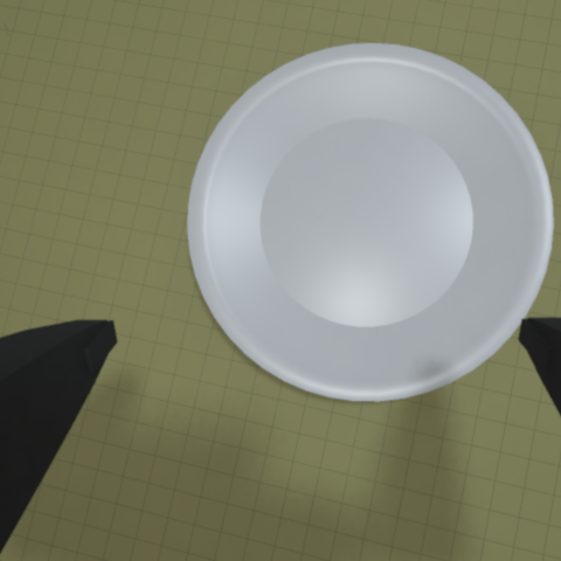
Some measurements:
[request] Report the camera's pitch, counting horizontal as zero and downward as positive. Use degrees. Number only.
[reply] 80
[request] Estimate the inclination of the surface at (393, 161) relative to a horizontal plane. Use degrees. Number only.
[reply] 0
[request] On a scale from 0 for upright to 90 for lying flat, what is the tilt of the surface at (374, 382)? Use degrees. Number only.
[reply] 70
